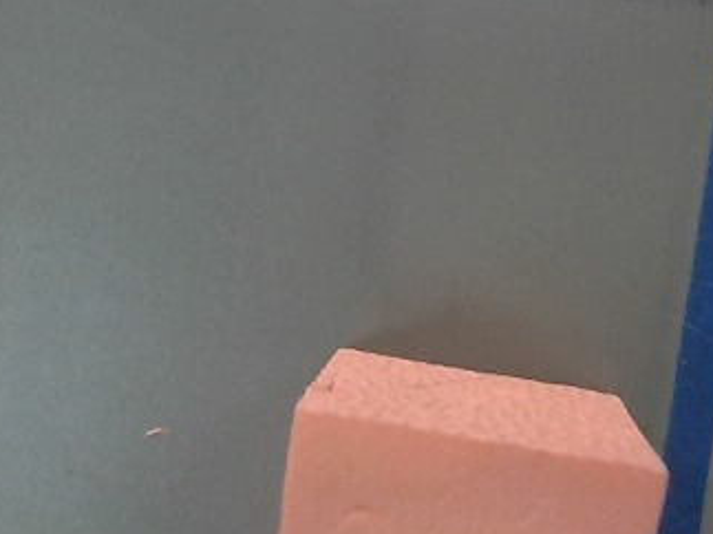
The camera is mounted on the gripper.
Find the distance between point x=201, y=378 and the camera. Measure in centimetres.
22.1 cm.
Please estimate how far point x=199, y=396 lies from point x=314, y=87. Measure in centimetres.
7.0 cm.
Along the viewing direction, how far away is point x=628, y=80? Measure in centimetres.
20.8 cm.
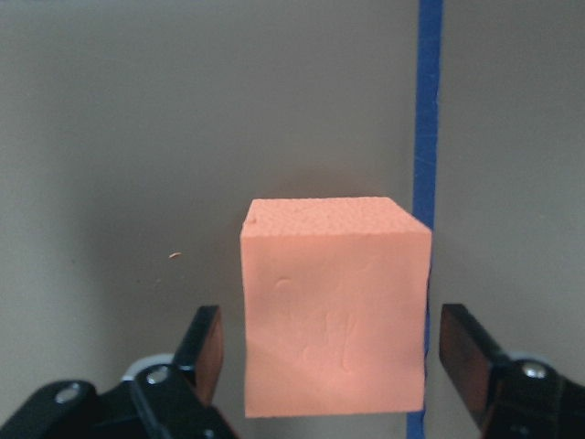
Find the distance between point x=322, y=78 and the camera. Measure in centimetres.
17.7 cm.
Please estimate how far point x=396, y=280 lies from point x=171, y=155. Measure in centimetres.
10.8 cm.
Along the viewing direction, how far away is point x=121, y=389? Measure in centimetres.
10.1 cm.
